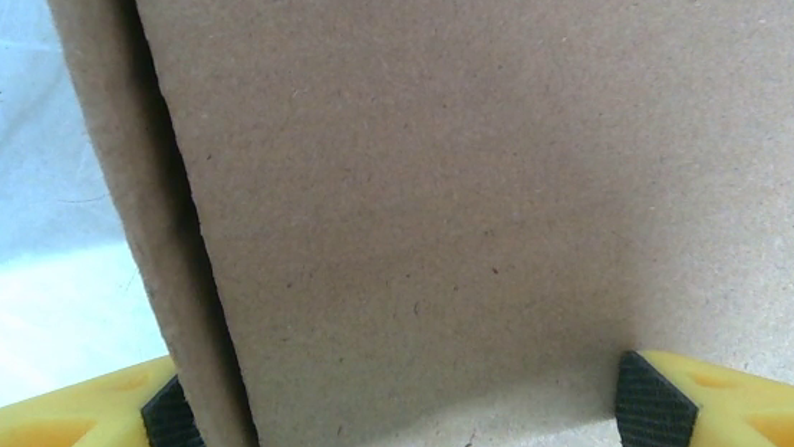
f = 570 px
1. Is the cardboard at (520, 94) right of the gripper or left of it? Return JSON.
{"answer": "right"}
2. Should the gripper go up or down in the onboard camera view so it's aimed squarely at the cardboard at (520, 94)? Return JSON.
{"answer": "up"}
